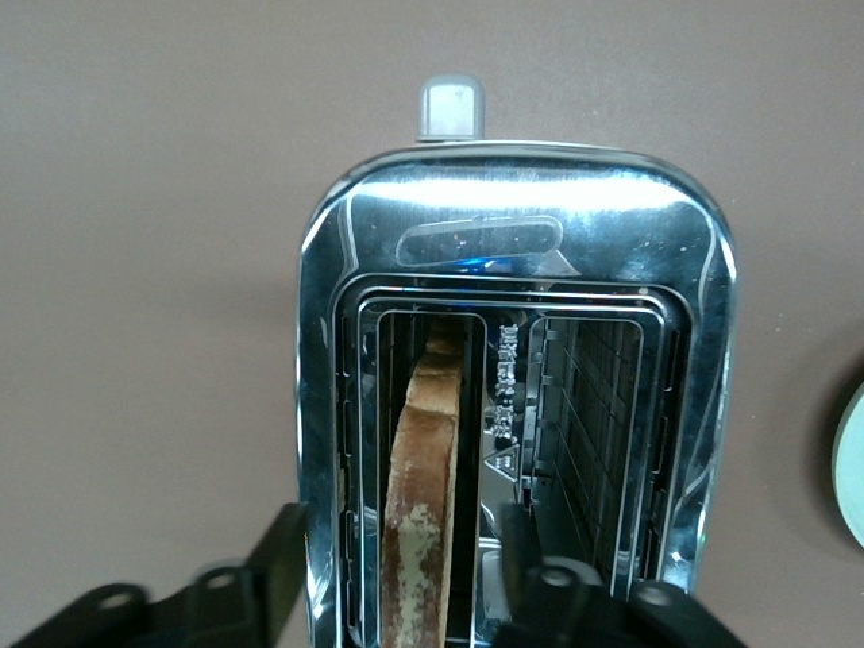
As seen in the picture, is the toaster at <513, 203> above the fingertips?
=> yes
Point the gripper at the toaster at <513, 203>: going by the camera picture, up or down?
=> up
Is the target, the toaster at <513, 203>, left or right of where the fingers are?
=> right
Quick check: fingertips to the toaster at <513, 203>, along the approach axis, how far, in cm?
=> 0.9
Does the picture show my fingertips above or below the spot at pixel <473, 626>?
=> above
